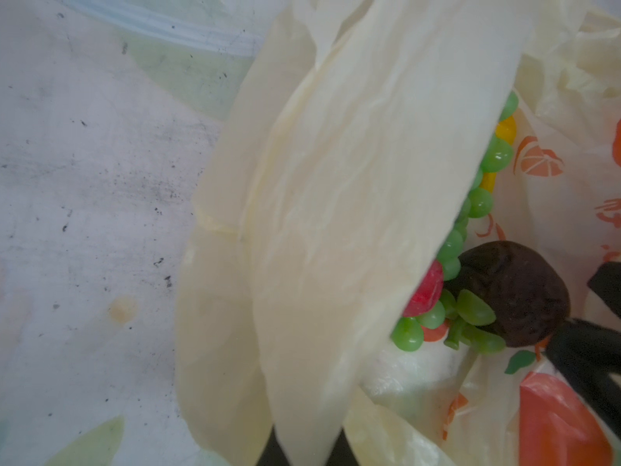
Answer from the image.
Question: Point (335, 438) — depth?
a) 3.7 centimeters
b) 2.0 centimeters
c) 6.9 centimeters
Answer: c) 6.9 centimeters

Question: Estimate the true distance between point (182, 53) and point (183, 164).
a) 7.4 centimeters
b) 1.2 centimeters
c) 4.1 centimeters
d) 2.2 centimeters
Answer: a) 7.4 centimeters

Question: From this vantage point, how far off is point (487, 211)?
a) 33.7 centimeters
b) 15.7 centimeters
c) 155.6 centimeters
d) 72.4 centimeters
Answer: b) 15.7 centimeters

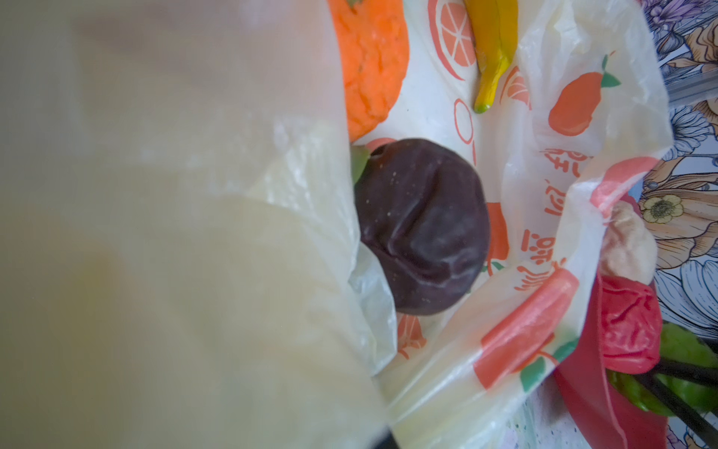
Question: Point (600, 82) — depth?
a) 17.4 centimeters
b) 12.3 centimeters
Answer: a) 17.4 centimeters

Question: Estimate the true distance between point (419, 149) and point (442, 194).
Answer: 1.7 centimeters

Question: From this vantage point, how far off is point (603, 379)?
a) 14.9 centimeters
b) 7.3 centimeters
c) 3.6 centimeters
d) 1.7 centimeters
Answer: a) 14.9 centimeters

